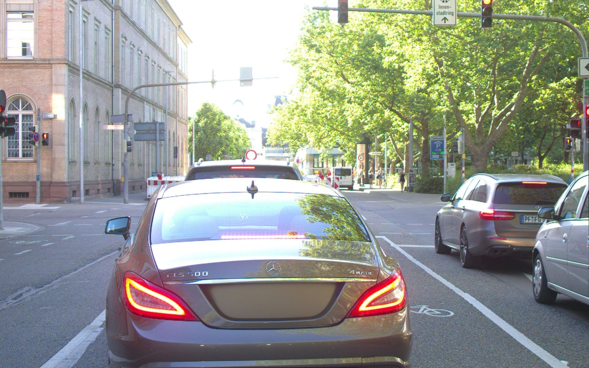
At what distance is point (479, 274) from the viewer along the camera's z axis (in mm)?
15413

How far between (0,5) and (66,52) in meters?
3.41

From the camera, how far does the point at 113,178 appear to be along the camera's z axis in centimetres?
5401

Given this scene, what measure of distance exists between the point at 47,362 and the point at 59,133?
36904 millimetres

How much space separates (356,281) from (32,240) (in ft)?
59.4

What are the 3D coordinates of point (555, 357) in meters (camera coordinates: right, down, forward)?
(2.16, 1.44, 8.62)

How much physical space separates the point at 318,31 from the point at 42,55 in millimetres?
28892

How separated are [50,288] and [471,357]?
6990 millimetres

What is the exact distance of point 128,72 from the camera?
2232 inches

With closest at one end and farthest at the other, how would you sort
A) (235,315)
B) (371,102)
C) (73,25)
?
(235,315) < (73,25) < (371,102)

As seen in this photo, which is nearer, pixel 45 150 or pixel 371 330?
pixel 371 330

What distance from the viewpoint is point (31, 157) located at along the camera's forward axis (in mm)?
44581

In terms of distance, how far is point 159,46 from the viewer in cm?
6976

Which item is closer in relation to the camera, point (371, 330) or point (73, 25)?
point (371, 330)

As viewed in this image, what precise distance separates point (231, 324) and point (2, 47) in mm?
40941

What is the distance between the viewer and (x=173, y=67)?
77727 millimetres

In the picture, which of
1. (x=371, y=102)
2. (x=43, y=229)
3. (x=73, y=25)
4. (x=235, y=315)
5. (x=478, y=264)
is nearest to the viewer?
(x=235, y=315)

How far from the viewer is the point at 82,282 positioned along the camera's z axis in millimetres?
14277

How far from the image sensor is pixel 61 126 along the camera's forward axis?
44.3 metres

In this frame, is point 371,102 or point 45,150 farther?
point 371,102

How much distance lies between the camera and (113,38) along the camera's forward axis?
177 ft

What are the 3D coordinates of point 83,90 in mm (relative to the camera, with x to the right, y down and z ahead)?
(-9228, -3955, 46505)

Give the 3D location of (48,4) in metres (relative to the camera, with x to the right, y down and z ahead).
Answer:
(-10.26, -7.34, 44.23)
